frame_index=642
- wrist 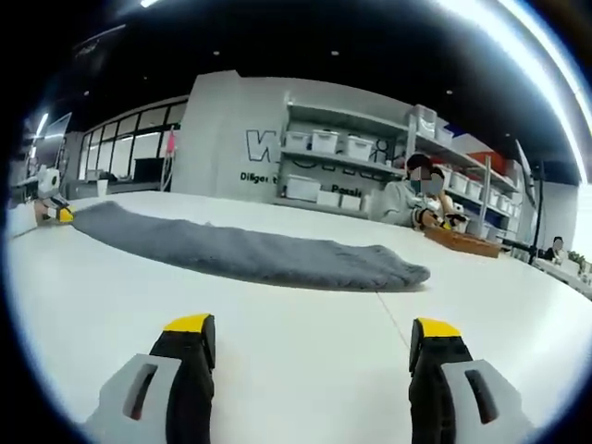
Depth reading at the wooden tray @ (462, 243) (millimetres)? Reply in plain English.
It's roughly 575 millimeters from the lens.
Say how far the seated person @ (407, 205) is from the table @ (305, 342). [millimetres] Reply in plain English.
Around 1322 millimeters, point to point.
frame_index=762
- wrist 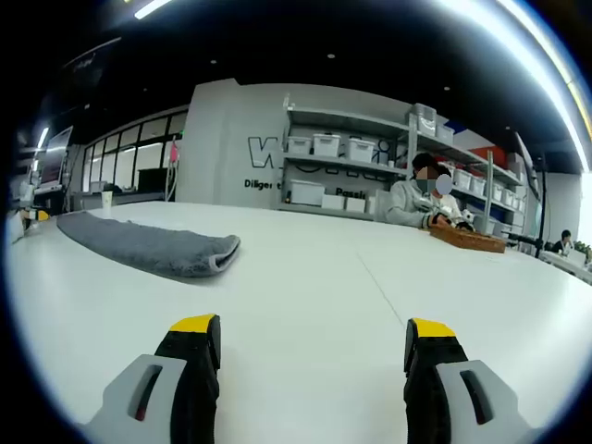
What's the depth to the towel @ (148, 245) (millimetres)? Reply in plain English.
Estimated at 246 millimeters.
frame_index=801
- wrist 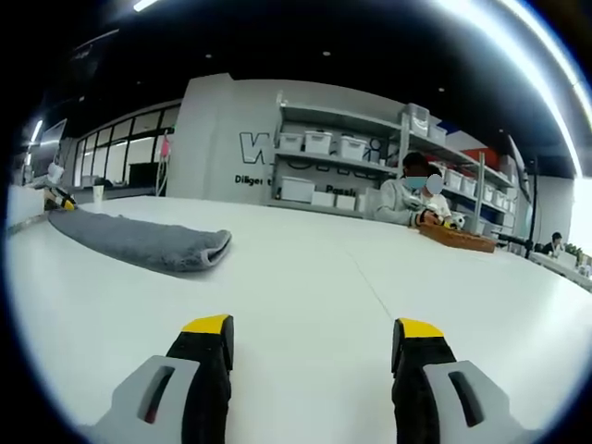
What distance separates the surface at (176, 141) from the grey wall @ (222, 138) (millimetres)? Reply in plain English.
Estimated: 753 millimeters.
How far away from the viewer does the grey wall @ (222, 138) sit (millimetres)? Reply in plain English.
Its depth is about 2442 millimeters.
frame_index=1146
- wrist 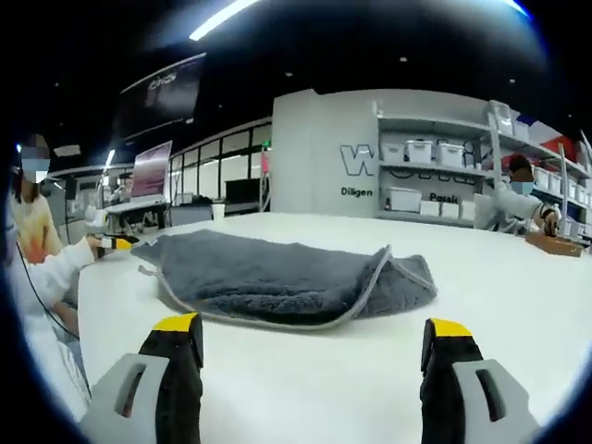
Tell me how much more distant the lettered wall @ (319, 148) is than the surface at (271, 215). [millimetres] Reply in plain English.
Looks like 1622 millimeters.
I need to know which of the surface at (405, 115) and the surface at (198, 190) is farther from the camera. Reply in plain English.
The surface at (198, 190) is further.
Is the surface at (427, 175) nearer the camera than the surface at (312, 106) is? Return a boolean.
true
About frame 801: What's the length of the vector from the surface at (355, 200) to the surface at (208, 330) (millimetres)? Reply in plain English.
Around 2447 millimeters.
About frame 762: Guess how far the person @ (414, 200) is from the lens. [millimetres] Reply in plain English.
That's 1223 millimeters.
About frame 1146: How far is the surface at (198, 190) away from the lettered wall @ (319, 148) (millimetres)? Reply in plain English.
Roughly 3963 millimeters.
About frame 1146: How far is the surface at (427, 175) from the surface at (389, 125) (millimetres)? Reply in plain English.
Somewhere around 836 millimeters.
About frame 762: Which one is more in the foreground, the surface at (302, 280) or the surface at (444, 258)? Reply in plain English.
The nearer one is the surface at (302, 280).
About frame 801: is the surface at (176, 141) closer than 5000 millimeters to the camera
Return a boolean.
true
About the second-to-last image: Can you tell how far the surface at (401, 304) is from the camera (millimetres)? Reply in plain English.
204 millimeters, roughly.
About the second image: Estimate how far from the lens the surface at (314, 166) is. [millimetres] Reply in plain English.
Close to 2596 millimeters.
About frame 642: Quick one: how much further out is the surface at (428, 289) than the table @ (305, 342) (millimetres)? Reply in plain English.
119 millimeters, approximately.
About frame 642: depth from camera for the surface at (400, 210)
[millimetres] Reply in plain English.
Roughly 1235 millimeters.
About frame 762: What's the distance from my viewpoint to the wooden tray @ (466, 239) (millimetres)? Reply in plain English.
Looks like 561 millimeters.
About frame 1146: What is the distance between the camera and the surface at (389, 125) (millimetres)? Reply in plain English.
I'd estimate 2104 millimeters.
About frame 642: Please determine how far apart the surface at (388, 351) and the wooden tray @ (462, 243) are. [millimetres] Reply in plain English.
That's roughly 698 millimeters.
